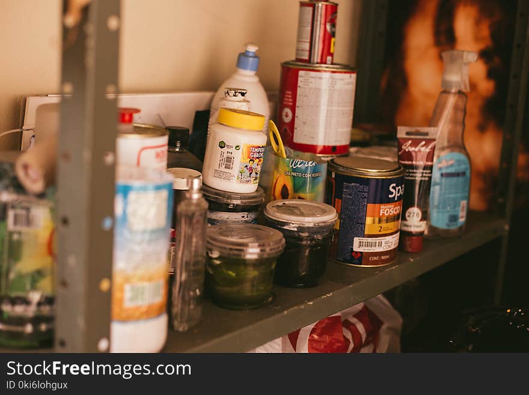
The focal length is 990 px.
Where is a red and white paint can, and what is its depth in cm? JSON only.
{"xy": [316, 107], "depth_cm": 129.6}
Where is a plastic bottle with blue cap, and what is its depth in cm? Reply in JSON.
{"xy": [246, 83], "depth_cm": 128.4}
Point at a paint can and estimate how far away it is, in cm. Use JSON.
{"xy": [365, 209], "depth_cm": 121.1}
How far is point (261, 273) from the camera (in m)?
1.082
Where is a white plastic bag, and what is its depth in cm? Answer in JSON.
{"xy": [346, 332], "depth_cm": 136.0}
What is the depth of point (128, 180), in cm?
93.5
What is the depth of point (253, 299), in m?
1.087
